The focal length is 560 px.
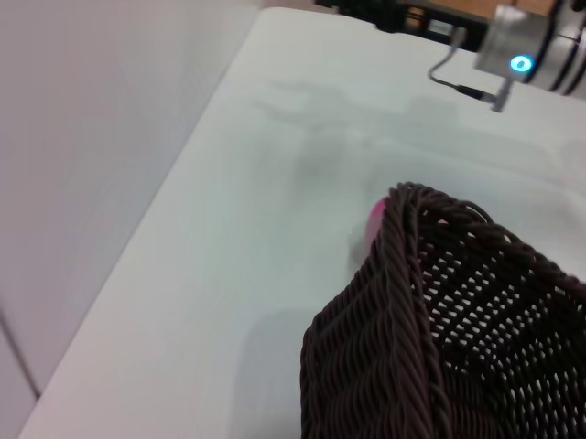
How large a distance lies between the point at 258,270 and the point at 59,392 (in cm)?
16.8

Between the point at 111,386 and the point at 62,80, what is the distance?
0.200 meters

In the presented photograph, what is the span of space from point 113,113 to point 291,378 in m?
0.225

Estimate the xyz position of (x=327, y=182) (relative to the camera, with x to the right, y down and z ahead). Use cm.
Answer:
(3.9, -3.8, 53.5)

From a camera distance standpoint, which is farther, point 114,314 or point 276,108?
point 276,108

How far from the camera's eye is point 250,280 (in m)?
0.448

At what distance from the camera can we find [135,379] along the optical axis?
0.383 metres

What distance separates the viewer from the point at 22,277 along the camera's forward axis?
1.053ft

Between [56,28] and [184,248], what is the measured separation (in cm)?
20.7

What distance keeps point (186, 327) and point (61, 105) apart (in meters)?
0.179

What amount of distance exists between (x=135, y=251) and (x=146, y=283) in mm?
35

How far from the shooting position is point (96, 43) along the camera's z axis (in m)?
0.356

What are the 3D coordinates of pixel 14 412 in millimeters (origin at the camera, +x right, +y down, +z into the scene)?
(-165, 116, 341)

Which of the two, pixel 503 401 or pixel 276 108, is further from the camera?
pixel 276 108

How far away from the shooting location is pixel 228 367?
394 mm

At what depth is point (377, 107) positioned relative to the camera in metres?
0.627

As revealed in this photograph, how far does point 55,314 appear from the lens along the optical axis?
1.208ft

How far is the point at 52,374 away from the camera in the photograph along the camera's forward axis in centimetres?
38.0

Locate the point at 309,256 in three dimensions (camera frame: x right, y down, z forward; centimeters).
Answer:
(1.9, 2.9, 47.0)

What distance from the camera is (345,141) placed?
1.906 feet

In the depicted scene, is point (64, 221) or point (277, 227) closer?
point (64, 221)
